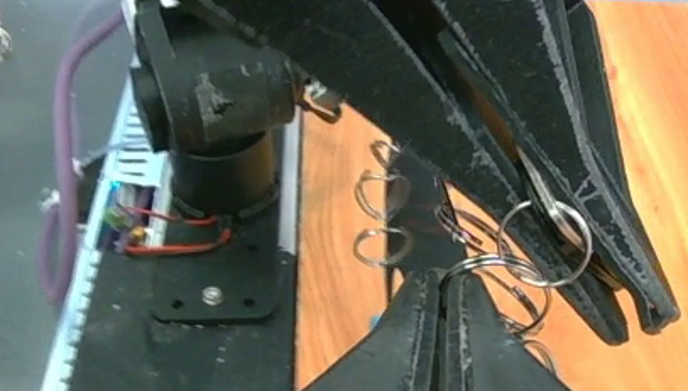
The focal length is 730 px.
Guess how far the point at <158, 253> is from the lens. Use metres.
0.458m from the camera.

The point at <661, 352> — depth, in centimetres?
It's about 41.7cm away.

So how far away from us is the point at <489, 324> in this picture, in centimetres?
The depth is 11.1cm.

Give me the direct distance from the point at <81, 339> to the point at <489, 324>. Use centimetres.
Around 35.8cm.

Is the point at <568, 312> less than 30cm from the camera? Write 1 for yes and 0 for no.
0

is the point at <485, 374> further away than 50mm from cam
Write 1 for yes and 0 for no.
1

